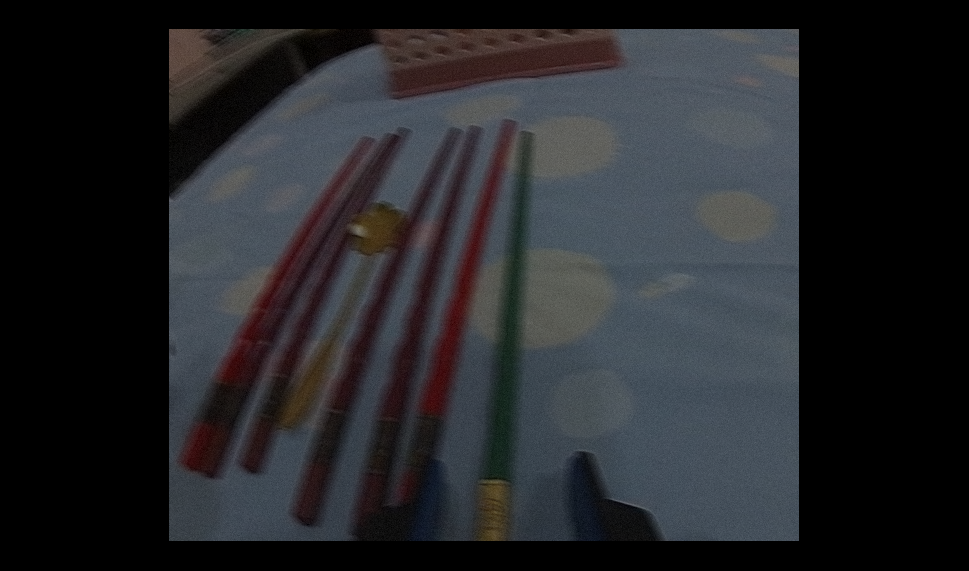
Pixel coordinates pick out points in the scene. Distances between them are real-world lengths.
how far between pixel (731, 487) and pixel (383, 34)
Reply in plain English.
I get 37.1 cm.

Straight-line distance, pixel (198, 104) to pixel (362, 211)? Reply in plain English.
~40.4 cm

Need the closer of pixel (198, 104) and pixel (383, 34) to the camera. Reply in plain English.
Pixel (383, 34), by the look of it.

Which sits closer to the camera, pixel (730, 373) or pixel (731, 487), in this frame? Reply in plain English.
The nearer one is pixel (731, 487).

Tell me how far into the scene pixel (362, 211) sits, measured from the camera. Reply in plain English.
24.7 cm or so.

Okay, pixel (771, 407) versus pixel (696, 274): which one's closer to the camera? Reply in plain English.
Pixel (771, 407) is nearer.

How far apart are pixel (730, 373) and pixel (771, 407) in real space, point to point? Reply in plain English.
Somewhere around 1.7 cm.

